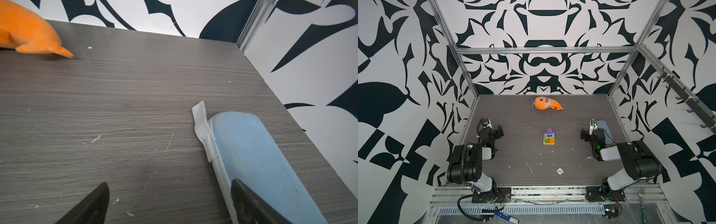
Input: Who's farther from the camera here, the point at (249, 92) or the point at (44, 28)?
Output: The point at (249, 92) lies farther out.
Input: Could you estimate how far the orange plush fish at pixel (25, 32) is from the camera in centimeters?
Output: It's about 19.7 cm away.
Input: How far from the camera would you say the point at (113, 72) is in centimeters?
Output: Somewhere near 23.9 cm.
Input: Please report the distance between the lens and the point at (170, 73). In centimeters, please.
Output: 26.6 cm from the camera.
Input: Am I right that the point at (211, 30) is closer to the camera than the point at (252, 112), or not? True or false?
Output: false
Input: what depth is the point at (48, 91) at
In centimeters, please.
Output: Approximately 19.0 cm.
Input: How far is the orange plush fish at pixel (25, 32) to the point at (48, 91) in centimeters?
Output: Roughly 10.0 cm in a straight line.
